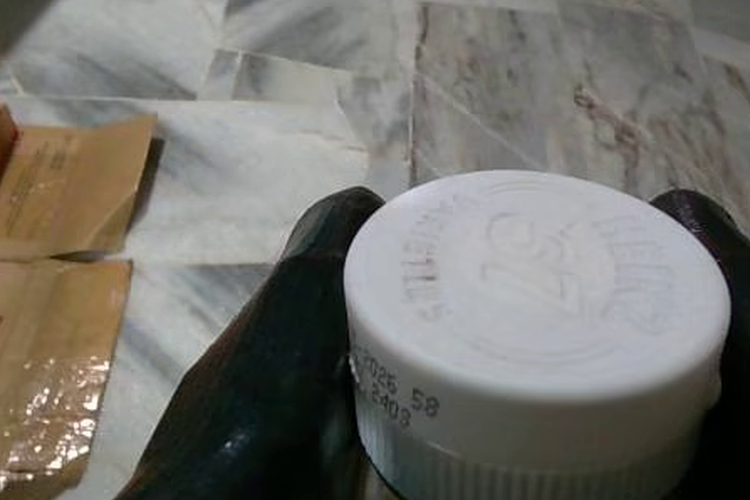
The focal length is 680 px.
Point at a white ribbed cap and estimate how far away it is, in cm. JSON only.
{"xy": [541, 319], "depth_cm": 5.9}
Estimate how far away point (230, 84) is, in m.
1.120
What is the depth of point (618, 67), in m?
1.348
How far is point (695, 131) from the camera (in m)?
1.270
